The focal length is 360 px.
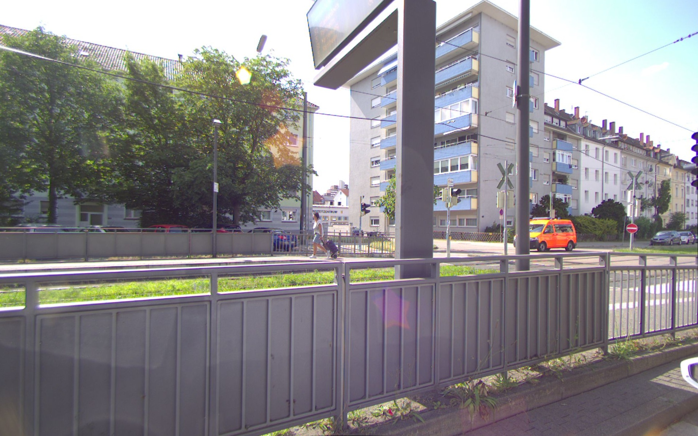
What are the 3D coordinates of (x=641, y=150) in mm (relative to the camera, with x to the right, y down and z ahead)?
(54479, -12706, 67196)

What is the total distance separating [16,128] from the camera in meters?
17.9

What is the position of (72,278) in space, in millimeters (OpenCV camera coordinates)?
(-6804, 1347, 8708)

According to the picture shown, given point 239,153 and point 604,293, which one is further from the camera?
point 239,153

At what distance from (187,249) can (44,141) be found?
12538 mm

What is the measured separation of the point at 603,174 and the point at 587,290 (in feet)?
198

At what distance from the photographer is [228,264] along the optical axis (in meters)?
10.4

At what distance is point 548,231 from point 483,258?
24703 mm

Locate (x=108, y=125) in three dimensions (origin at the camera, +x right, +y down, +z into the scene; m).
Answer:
(-13.69, -5.13, 20.18)

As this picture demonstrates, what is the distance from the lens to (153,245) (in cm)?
1170

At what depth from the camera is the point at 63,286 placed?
7679 mm

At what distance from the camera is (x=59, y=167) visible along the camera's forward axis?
62.4 ft

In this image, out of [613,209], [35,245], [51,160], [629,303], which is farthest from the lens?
[613,209]

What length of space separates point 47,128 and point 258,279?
20.0m

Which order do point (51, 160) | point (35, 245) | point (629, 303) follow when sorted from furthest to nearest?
point (51, 160) → point (35, 245) → point (629, 303)

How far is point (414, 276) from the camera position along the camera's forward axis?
384 inches

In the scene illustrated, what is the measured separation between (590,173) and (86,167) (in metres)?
60.7

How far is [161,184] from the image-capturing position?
20.4 m

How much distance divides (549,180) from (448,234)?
18.8 m

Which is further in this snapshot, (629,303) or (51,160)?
(51,160)

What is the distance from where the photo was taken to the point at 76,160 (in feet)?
68.1

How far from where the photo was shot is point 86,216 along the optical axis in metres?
31.8

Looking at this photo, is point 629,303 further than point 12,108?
No
